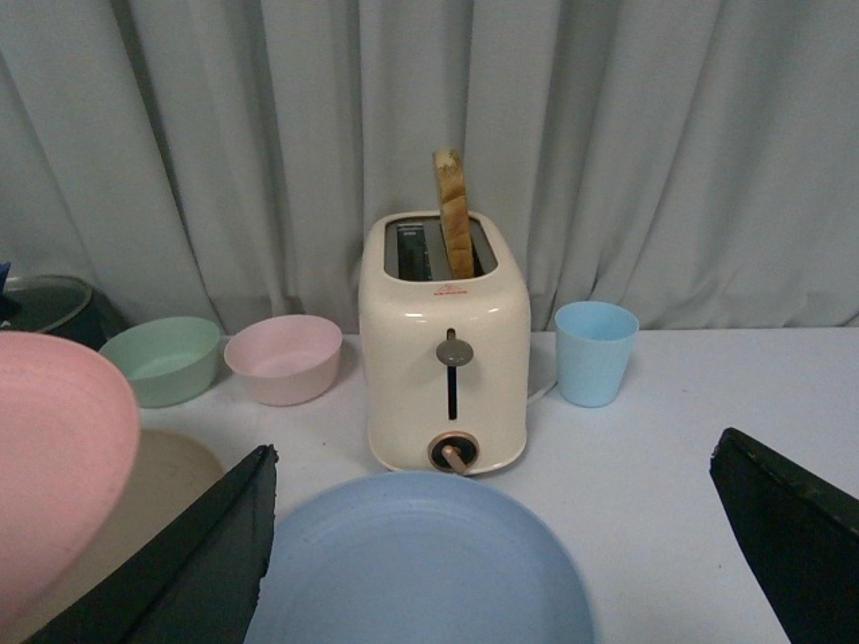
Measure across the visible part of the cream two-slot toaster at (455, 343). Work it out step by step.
Real span ≈ 12.4 cm
Opposite edges: (361, 343), (529, 343)
Span in pixels = 529 - 361 = 168 px
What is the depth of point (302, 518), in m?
0.389
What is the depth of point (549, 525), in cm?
40.7
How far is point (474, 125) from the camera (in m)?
0.492
